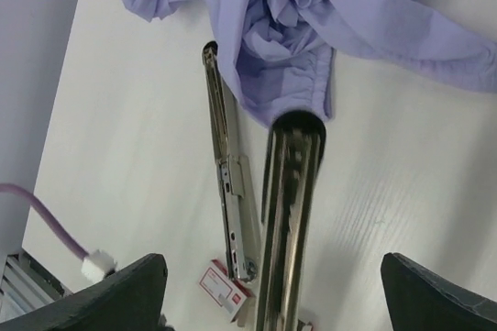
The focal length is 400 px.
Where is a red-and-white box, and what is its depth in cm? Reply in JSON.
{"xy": [226, 290], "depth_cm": 46.3}
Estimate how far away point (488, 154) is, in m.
0.334
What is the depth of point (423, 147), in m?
0.362
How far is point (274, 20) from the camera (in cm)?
39.4
